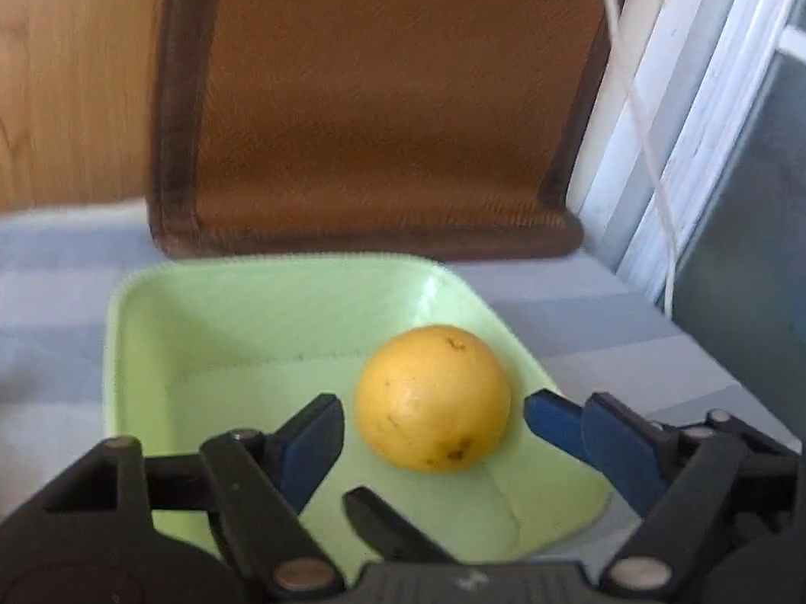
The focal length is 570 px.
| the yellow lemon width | 63 millimeters |
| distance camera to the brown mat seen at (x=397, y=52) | 385 millimeters |
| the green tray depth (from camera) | 253 millimeters |
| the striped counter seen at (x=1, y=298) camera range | 245 millimeters |
